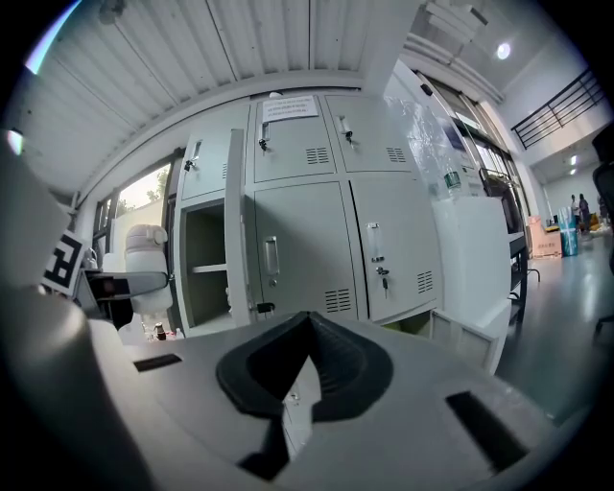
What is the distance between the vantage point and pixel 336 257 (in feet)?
1.30

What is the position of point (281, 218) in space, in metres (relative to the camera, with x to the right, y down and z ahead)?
(-0.078, -0.072, 0.408)

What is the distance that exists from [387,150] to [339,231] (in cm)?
36.5

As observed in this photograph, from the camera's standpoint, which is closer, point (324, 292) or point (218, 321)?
point (324, 292)

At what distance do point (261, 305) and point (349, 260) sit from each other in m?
0.27

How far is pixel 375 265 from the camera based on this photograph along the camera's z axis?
0.38 metres

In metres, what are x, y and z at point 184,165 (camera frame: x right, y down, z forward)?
(-0.493, -0.310, 0.430)

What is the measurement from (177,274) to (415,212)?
81.7cm

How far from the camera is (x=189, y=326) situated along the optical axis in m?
0.37

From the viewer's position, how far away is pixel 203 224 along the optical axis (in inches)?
20.99

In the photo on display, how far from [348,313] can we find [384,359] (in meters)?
0.38

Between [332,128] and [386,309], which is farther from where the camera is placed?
[332,128]

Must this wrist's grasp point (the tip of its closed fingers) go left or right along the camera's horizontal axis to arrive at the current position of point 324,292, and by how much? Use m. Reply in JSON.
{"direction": "right", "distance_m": 0.051}

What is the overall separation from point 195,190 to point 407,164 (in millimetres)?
765

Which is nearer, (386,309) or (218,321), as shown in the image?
(386,309)

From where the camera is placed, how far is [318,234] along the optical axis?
404mm

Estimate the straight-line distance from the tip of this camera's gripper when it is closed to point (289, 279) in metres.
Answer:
0.29

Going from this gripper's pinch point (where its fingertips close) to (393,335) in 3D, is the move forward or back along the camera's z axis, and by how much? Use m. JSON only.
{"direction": "back", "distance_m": 0.042}

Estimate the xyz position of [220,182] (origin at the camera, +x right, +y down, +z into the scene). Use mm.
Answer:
(-295, -202, 419)

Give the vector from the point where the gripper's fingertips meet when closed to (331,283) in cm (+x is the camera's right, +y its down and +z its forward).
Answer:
(7.0, 5.9, 28.4)

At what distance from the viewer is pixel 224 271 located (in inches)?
26.02

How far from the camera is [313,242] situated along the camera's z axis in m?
0.40

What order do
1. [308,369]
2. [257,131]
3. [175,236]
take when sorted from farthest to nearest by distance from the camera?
[257,131]
[175,236]
[308,369]

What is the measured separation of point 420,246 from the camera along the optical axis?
1.288 feet

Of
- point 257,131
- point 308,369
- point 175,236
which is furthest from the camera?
point 257,131

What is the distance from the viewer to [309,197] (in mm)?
414

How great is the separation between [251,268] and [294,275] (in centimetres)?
12.2
